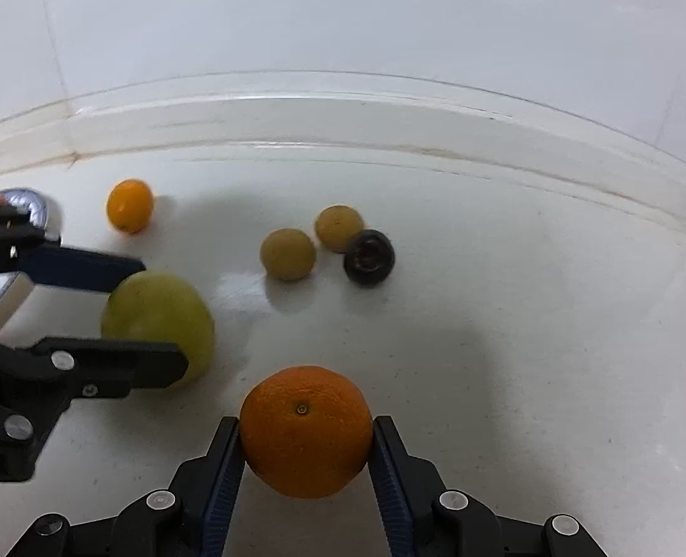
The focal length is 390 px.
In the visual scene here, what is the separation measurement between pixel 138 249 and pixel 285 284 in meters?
0.098

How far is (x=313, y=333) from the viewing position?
0.579ft

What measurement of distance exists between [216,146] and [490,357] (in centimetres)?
27.0

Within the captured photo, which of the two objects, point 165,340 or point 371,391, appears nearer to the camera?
point 165,340

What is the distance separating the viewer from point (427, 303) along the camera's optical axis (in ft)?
0.638

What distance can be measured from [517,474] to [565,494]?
25 mm

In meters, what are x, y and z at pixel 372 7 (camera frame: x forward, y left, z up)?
(0.243, -0.027, 0.206)

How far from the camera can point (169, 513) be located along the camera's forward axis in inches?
2.49

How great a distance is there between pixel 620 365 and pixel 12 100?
559 mm

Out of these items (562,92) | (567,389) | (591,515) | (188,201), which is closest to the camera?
(591,515)

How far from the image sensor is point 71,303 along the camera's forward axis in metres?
0.180

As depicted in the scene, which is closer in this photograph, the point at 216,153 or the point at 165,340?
the point at 165,340

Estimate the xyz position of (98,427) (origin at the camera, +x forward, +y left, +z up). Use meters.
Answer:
(0.132, 0.103, -0.061)

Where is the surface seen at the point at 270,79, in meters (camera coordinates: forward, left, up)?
(0.286, 0.055, 0.164)

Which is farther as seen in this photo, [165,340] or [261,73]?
[261,73]

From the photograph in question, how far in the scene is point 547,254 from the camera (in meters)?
0.234

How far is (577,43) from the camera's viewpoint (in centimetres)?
23.9

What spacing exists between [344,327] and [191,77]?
25.5 centimetres

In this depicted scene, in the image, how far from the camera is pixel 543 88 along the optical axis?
0.275 metres

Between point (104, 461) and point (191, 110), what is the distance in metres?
0.278

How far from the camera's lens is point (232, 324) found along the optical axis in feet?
0.581

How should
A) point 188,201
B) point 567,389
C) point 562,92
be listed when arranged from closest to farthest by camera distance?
1. point 567,389
2. point 188,201
3. point 562,92

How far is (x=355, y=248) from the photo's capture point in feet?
0.617
